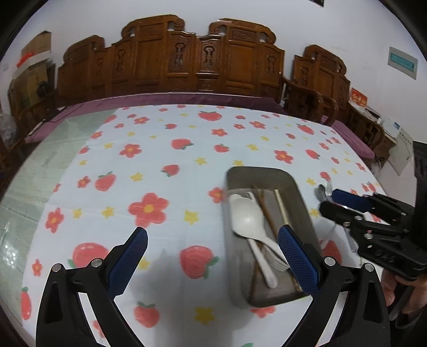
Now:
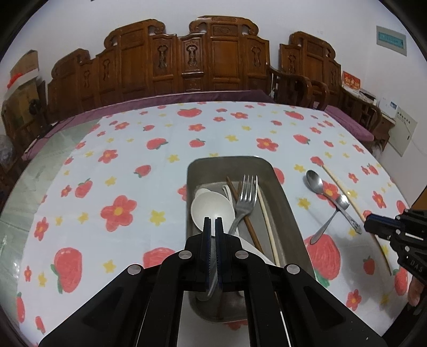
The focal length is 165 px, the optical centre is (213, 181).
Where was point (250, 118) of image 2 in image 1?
[267, 129]
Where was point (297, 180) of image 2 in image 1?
[309, 192]
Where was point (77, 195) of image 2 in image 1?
[98, 188]
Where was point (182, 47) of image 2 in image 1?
[199, 47]
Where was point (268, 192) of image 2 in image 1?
[286, 201]
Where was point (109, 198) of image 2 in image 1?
[137, 194]
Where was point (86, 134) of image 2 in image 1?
[102, 124]
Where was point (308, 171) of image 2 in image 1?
[319, 185]
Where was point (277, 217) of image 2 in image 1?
[296, 223]
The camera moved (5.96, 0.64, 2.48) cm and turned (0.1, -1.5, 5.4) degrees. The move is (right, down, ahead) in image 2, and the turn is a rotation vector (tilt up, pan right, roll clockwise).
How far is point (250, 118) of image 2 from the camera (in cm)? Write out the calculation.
Match in image 1: (267, 129)
Lens distortion: too large to triangulate
Depth by eye ≈ 47.0 cm
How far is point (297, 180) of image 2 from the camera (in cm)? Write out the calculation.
Match in image 1: (309, 192)
Lens distortion: too large to triangulate
Depth by eye ≈ 28.7 cm
